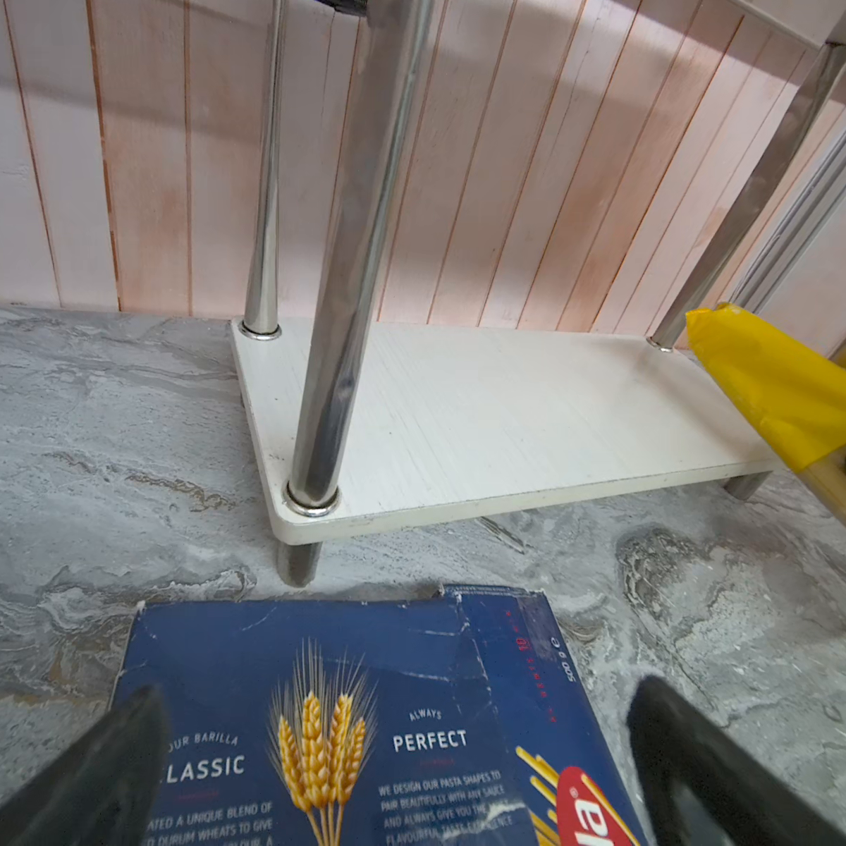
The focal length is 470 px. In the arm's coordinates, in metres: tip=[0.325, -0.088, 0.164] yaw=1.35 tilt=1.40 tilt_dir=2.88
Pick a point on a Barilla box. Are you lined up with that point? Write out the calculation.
Barilla box: at (389, 724)
Going straight down, the gripper lands at: (338, 836)
Offset right in the picture ≈ 0.016 m
Offset up in the picture ≈ 0.031 m
Picture right, in the arm's axes = (cos(yaw), sin(yaw)) = (cos(1.35), sin(1.35)) = (0.219, 0.976)
Picture up, in the arm's axes = (-sin(yaw), cos(yaw)) = (-0.976, 0.219)
Move = offset right × picture right + offset up × picture up = 0.016 × (0.219, 0.976) + 0.031 × (-0.976, 0.219) = (-0.027, 0.022) m
New position = tip + move = (0.325, -0.088) + (-0.027, 0.022) = (0.298, -0.066) m
Length of the move = √((-0.027)² + 0.022²) = 0.035 m
Lined up (within 0.02 m)? 0.035 ≥ 0.02, so no
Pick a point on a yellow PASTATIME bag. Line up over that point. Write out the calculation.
Yellow PASTATIME bag: at (779, 385)
Going straight down, the gripper lands at: (338, 836)
Offset right in the picture ≈ 0.303 m
Offset up in the picture ≈ 0.261 m
Picture right, in the arm's axes = (cos(yaw), sin(yaw)) = (cos(1.35), sin(1.35)) = (0.219, 0.976)
Picture up, in the arm's axes = (-sin(yaw), cos(yaw)) = (-0.976, 0.219)
Move = offset right × picture right + offset up × picture up = 0.303 × (0.219, 0.976) + 0.261 × (-0.976, 0.219) = (-0.188, 0.353) m
New position = tip + move = (0.325, -0.088) + (-0.188, 0.353) = (0.137, 0.265) m
Length of the move = √((-0.188)² + 0.353²) = 0.400 m
Lined up already (within 0.02 m)? 0.400 ≥ 0.02, so no
